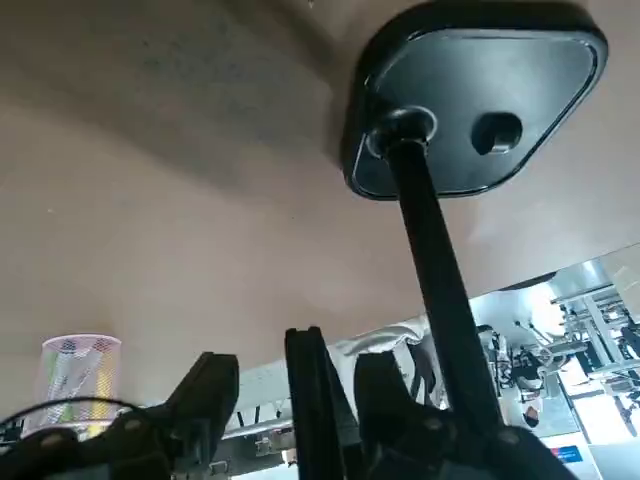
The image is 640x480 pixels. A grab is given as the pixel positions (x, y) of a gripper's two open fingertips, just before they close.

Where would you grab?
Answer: [[491, 168], [510, 97]]

